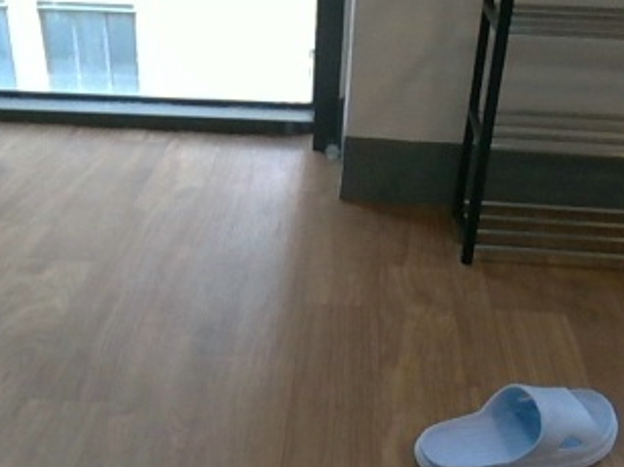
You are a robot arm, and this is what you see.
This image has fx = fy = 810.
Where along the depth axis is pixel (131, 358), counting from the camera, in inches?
Around 38.8 inches.
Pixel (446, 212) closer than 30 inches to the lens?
No
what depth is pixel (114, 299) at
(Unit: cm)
I'd say 111.2 centimeters.
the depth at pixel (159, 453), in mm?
The depth is 831 millimeters.
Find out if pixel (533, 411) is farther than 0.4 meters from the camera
Yes
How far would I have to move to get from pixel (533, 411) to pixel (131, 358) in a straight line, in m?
The distance is about 0.479 meters.
